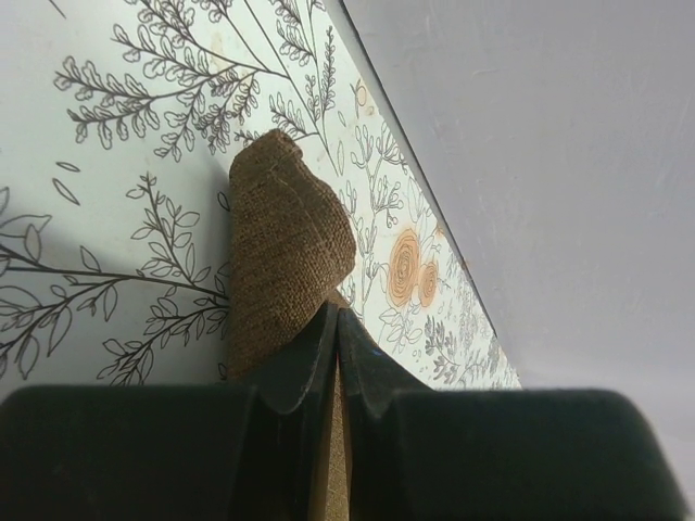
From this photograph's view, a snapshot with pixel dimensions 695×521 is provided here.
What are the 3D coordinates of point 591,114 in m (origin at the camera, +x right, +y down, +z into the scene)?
(0.102, -0.061, 0.170)

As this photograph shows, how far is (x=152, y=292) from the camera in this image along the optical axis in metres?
0.093

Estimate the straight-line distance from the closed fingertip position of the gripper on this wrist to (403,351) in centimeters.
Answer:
9.2

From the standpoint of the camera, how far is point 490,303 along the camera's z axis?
0.433 m

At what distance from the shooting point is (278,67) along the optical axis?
11.6 centimetres

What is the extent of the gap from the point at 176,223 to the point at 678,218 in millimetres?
242

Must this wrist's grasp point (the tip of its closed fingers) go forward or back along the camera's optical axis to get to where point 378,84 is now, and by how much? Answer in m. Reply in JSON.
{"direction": "forward", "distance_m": 0.022}

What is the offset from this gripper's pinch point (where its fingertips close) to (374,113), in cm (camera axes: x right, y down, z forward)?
(1.5, -7.6, 1.4)

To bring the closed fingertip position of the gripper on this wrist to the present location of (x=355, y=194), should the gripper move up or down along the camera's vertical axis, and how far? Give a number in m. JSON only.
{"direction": "up", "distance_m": 0.044}

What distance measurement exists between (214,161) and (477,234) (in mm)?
238

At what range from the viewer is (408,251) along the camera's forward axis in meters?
0.214

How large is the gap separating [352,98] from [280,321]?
8.8 centimetres

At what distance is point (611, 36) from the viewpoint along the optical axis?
0.138 metres

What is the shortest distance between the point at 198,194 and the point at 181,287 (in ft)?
0.072

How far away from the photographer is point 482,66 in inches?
6.51

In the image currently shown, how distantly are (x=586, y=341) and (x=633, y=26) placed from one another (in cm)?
41.1

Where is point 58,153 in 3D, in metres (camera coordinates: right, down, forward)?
(-0.049, -0.019, 0.074)

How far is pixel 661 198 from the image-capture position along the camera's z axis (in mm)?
204

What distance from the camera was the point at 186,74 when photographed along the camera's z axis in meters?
0.092

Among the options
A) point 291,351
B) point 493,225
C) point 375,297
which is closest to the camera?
point 291,351

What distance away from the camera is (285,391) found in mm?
76

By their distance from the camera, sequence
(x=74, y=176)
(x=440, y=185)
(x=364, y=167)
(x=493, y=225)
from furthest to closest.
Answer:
(x=493, y=225)
(x=440, y=185)
(x=364, y=167)
(x=74, y=176)

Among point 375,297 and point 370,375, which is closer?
point 370,375

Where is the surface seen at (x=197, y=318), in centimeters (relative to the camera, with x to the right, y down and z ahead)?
(-3.5, 1.3, 10.5)

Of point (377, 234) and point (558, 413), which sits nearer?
point (558, 413)

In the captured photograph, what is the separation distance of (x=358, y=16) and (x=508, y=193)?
13.4 cm

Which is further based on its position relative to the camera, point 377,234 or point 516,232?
point 516,232
